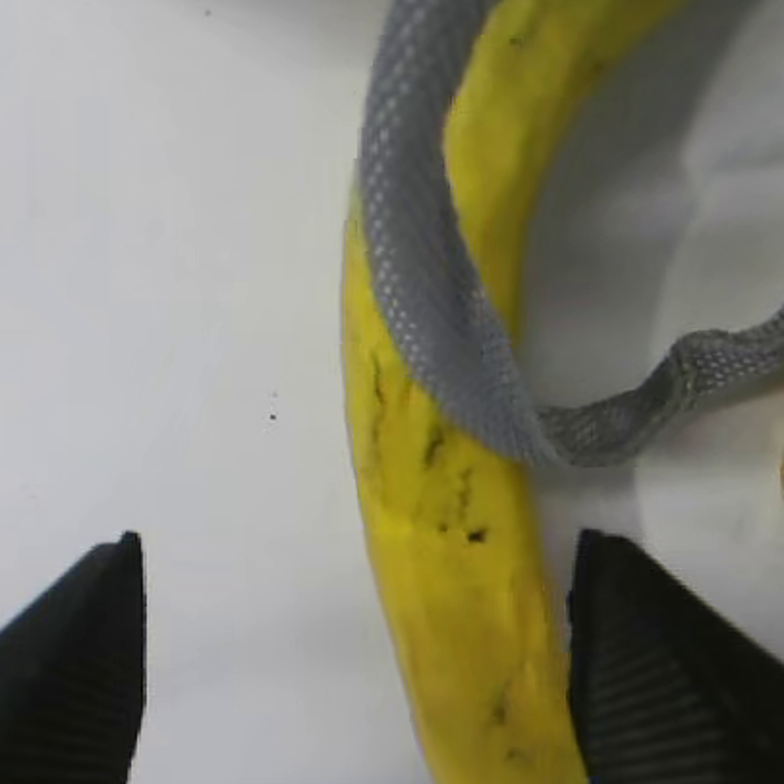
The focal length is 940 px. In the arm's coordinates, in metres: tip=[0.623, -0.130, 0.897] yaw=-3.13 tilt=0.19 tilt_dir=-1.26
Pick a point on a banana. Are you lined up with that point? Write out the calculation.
Banana: at (470, 605)
Spot straight below the gripper: (361, 488)
Gap right in the image ≈ 0.019 m
Gap up in the image ≈ -0.019 m
Image right, in the arm's axes = (cos(yaw), sin(yaw)) = (cos(-3.13), sin(-3.13)) = (-1.000, -0.012)
Image up, in the arm's axes = (-sin(yaw), cos(yaw)) = (0.012, -1.000)
Move = gap right * image right + gap up * image up = 0.019 * (-1.000, -0.012) + (-0.019) * (0.012, -1.000) = (-0.019, 0.019) m
Target = tip + move = (0.623, -0.130) + (-0.019, 0.019) = (0.604, -0.111) m
Distance to move = sqrt((-0.019)^2 + 0.019^2) = 0.027 m
Lined up (within 0.02 m)? 0.027 >= 0.02, so no
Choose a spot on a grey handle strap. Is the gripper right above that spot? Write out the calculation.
Grey handle strap: at (445, 325)
Spot straight below the gripper: (361, 488)
Gap right in the image ≈ 0.012 m
Gap up in the image ≈ 0.032 m
Image right, in the arm's axes = (cos(yaw), sin(yaw)) = (cos(-3.13), sin(-3.13)) = (-1.000, -0.012)
Image up, in the arm's axes = (-sin(yaw), cos(yaw)) = (0.012, -1.000)
Move = gap right * image right + gap up * image up = 0.012 * (-1.000, -0.012) + 0.032 * (0.012, -1.000) = (-0.012, -0.032) m
Target = tip + move = (0.623, -0.130) + (-0.012, -0.032) = (0.611, -0.162) m
Distance to move = sqrt((-0.012)^2 + (-0.032)^2) = 0.034 m
Lined up (within 0.02 m)? 0.034 >= 0.02, so no
